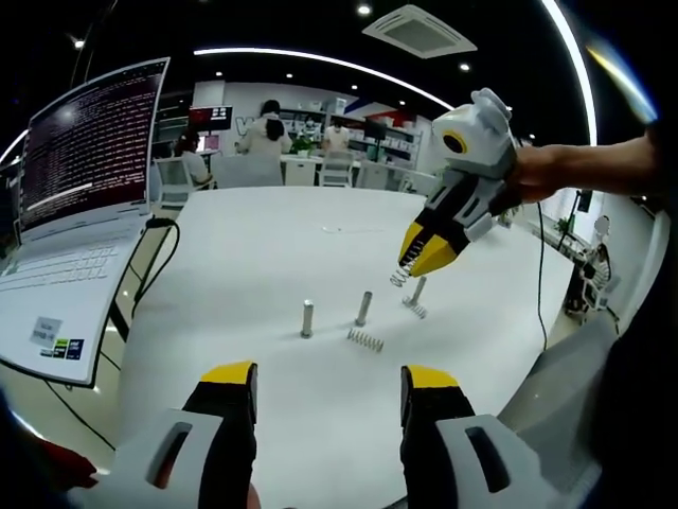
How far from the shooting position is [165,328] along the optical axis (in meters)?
0.25

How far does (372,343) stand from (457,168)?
0.25m

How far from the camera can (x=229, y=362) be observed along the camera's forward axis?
237mm

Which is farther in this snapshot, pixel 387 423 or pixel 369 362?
pixel 369 362

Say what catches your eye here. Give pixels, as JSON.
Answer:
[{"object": "held spring", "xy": [400, 277]}]

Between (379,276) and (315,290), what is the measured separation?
14.5cm

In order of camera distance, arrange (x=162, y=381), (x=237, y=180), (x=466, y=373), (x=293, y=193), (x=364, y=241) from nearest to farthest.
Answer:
1. (x=162, y=381)
2. (x=466, y=373)
3. (x=364, y=241)
4. (x=293, y=193)
5. (x=237, y=180)

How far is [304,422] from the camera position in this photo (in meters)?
0.19

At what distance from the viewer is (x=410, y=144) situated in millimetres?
5720

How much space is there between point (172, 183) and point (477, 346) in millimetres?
2621

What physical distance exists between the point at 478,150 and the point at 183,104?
6461 mm

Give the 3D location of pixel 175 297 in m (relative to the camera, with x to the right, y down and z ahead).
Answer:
(-0.270, 0.056, 0.311)

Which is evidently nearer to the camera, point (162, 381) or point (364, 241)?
point (162, 381)

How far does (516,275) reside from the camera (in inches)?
22.35

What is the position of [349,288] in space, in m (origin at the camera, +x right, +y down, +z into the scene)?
(0.029, 0.044, 0.405)

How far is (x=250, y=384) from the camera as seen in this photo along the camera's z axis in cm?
8.2

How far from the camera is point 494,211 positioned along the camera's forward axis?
0.17 metres

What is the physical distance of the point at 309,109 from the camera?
4569 mm
